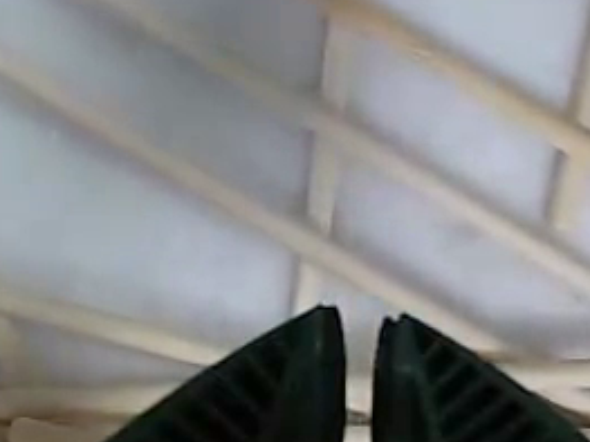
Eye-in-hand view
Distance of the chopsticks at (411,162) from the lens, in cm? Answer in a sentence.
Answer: I'd estimate 19.9 centimeters.
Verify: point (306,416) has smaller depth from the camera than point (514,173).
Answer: Yes
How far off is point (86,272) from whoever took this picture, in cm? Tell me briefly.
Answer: Around 20.0 centimeters.
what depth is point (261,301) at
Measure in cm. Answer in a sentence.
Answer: It's about 19.8 centimeters away.
